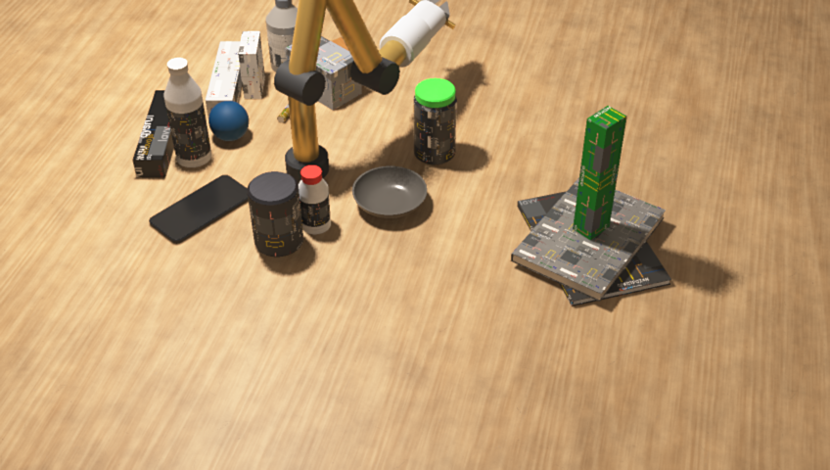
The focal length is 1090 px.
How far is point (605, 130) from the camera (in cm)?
146.2
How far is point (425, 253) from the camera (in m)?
1.62
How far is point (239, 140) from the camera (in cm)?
182.1
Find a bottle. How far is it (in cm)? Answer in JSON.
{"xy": [314, 201], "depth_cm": 160.6}
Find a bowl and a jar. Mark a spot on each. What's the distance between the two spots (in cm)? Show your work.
Bowl: at (390, 191), depth ~ 171.8 cm
Jar: at (435, 120), depth ~ 170.3 cm
Offset in the image plane ~ 13.1 cm
Depth offset = 171.8 - 170.3 = 1.5 cm
Total distance = sqrt(offset in the image plane**2 + depth offset**2) = sqrt(13.1**2 + 1.5**2) = 13.2 cm
